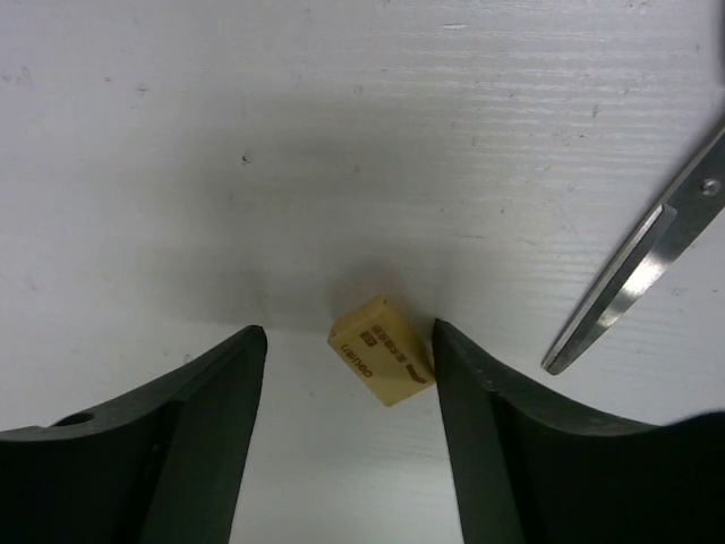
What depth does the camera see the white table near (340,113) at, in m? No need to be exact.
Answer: 0.13 m
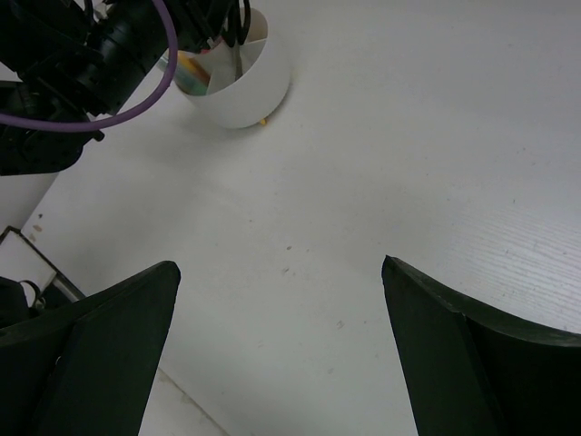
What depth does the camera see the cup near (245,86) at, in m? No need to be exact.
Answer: 0.44 m
